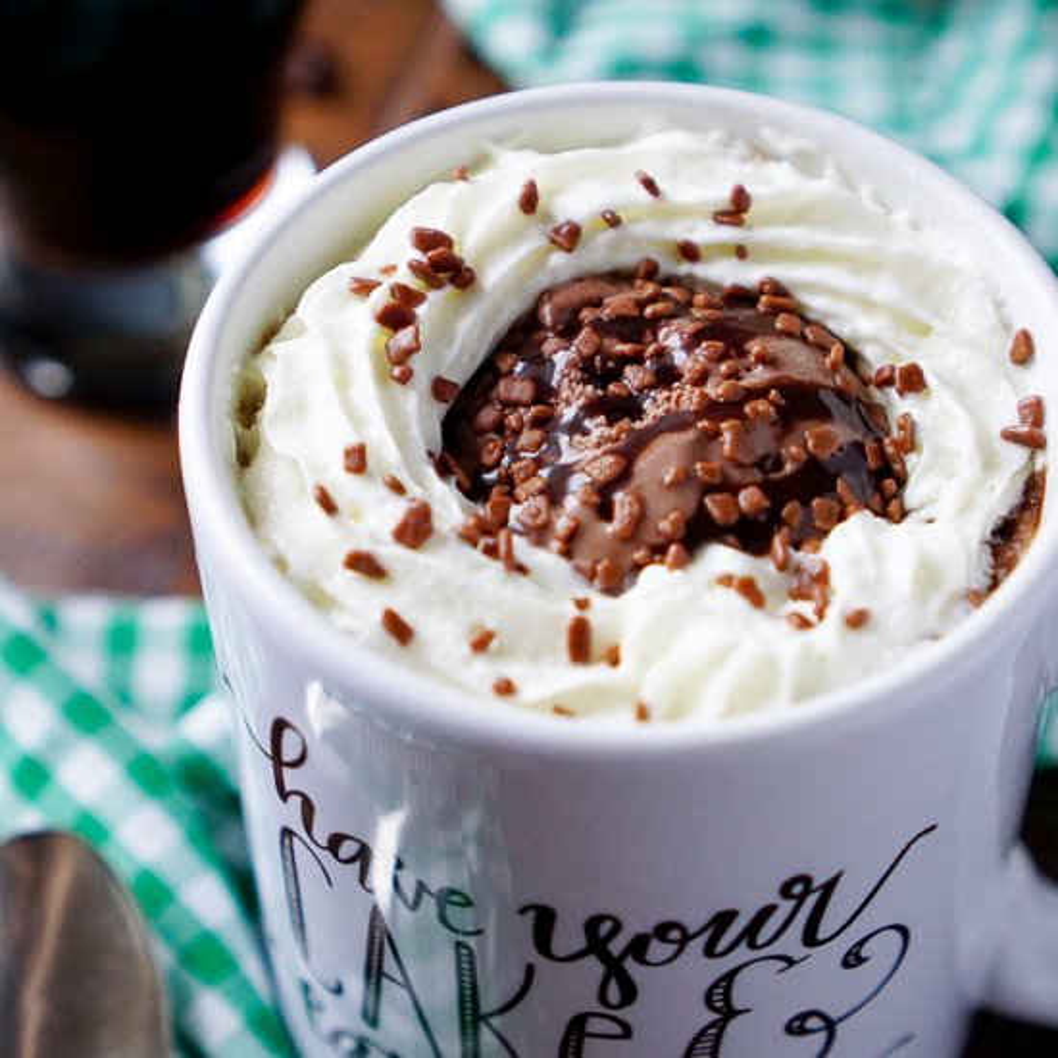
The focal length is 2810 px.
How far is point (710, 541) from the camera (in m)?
0.26
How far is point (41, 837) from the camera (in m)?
0.34
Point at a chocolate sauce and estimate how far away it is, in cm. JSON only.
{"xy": [670, 428], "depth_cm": 26.8}
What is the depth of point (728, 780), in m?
0.24
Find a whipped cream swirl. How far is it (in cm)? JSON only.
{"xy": [683, 616], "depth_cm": 25.2}
